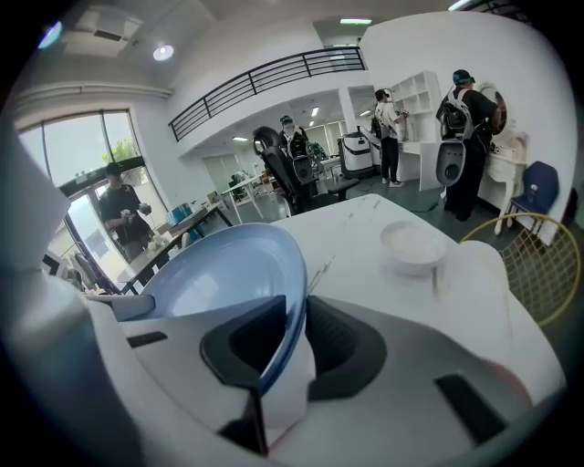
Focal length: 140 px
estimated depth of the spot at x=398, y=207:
1 ft
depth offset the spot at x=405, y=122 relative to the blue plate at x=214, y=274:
5 ft
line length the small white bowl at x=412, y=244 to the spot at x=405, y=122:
10 ft
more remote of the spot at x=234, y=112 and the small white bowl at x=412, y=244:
the spot at x=234, y=112
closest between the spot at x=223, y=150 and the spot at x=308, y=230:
the spot at x=308, y=230
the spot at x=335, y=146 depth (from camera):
18 ft
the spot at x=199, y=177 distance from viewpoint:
14 ft
